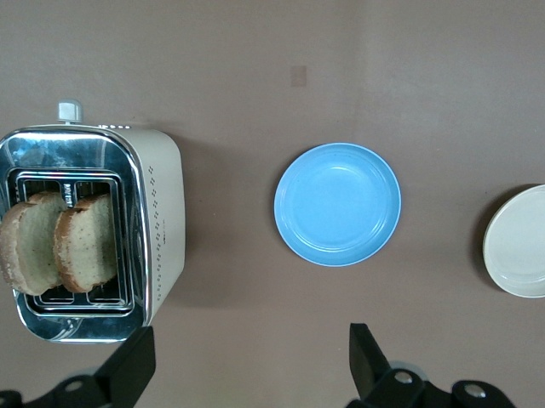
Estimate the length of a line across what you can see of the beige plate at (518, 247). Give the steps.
Physical span ≈ 16.8 cm
Opposite edges: (513, 197), (513, 294)
Apparent span = 294 − 197 = 97 px
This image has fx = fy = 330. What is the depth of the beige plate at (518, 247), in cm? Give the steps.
Depth = focal length × physical span ÷ apparent span = 330 × 16.8 ÷ 97 = 57.2 cm
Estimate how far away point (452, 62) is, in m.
0.492
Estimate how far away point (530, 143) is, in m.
0.522
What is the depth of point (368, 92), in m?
0.499
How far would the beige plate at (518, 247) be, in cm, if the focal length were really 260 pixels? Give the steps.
Depth = focal length × physical span ÷ apparent span = 260 × 16.8 ÷ 97 = 45.0 cm
